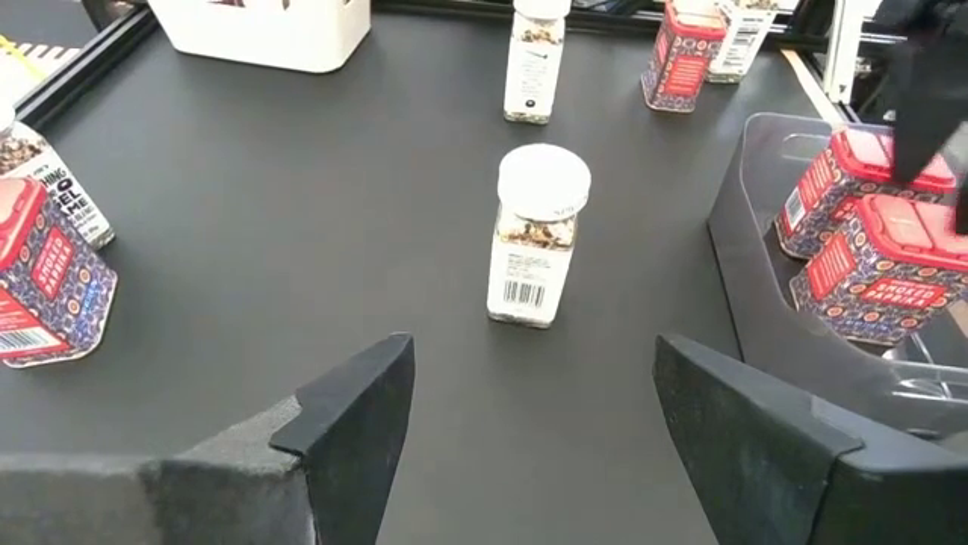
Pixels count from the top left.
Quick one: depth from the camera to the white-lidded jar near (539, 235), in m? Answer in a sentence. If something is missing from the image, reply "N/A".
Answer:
Along the camera's viewing axis, the white-lidded jar near (539, 235) is 0.246 m out.
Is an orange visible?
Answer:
Nope
